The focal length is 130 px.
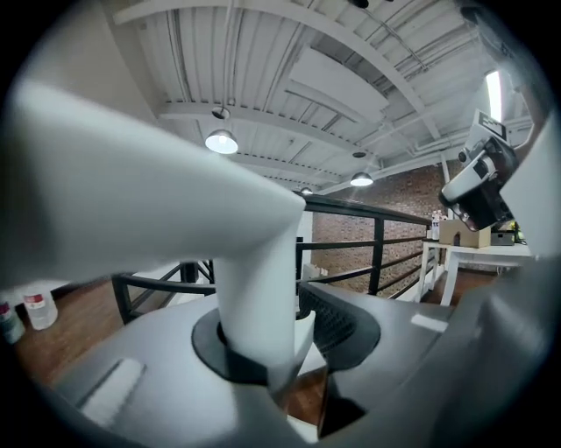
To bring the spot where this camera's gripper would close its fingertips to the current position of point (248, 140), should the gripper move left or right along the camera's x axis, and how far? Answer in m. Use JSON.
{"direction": "left", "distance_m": 0.874}

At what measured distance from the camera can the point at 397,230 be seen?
2942 millimetres

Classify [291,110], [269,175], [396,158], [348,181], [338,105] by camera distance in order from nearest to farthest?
[338,105], [291,110], [396,158], [348,181], [269,175]

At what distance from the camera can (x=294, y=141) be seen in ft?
10.443

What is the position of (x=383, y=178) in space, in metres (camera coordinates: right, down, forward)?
(3.112, -1.239, 3.366)

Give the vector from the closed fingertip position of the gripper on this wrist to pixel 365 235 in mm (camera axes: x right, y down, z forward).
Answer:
(2778, 488, 3860)

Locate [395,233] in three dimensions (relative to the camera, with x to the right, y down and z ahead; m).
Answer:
(3.154, 0.377, 2.984)

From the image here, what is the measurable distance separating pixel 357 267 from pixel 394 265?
52.89 inches

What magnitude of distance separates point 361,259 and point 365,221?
4.192 feet

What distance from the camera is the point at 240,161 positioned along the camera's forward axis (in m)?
3.914

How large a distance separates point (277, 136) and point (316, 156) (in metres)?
1.436

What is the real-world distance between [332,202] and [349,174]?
5.237 meters

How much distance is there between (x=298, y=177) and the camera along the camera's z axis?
5.796m

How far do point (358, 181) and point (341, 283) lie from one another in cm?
393.2

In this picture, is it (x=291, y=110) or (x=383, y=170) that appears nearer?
(x=291, y=110)

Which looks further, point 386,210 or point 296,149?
point 296,149

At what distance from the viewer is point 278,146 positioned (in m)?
3.472

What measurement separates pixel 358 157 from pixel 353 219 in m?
2.498

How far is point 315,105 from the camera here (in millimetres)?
1943

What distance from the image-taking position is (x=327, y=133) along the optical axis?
266.0 cm

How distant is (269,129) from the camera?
2.330 metres

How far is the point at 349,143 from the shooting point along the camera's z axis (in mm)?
2887

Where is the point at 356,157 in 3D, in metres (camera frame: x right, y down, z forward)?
(1.698, -1.416, 2.608)

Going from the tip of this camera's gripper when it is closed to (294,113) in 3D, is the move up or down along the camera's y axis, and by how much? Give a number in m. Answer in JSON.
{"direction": "up", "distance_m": 2.149}

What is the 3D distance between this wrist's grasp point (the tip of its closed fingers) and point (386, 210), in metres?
1.002

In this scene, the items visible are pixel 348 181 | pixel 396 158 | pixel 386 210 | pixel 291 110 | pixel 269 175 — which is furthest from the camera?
pixel 269 175

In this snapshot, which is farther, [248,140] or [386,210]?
[248,140]
